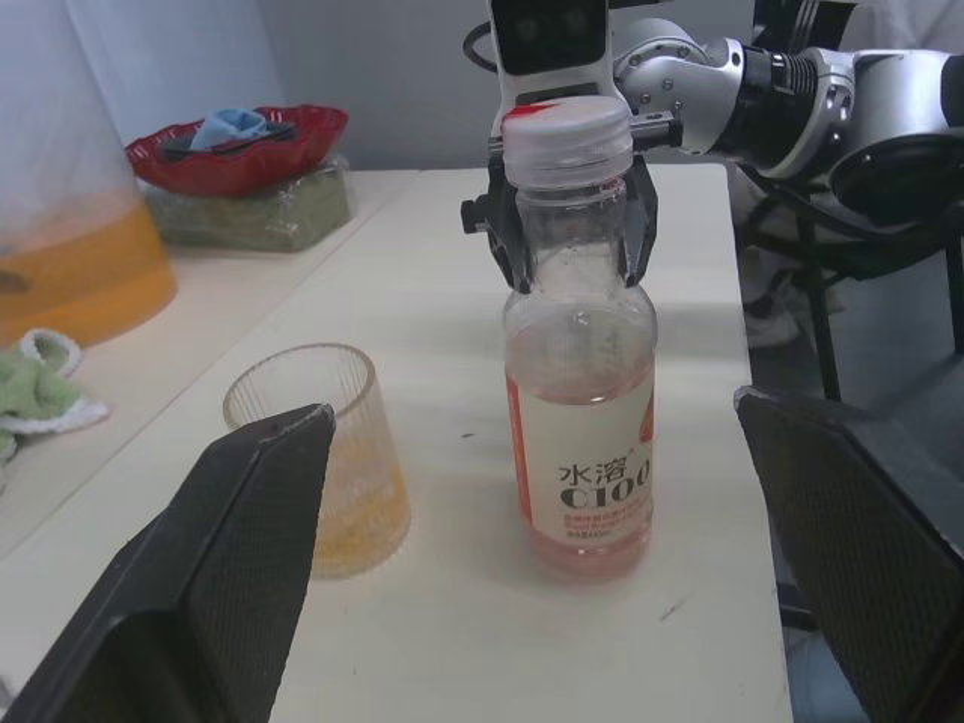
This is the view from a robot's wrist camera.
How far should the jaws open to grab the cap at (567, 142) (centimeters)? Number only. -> 3.9
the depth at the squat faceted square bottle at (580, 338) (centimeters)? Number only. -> 20.6
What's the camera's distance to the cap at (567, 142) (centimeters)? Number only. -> 17.6
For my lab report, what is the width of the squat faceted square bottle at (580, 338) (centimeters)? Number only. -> 5.4
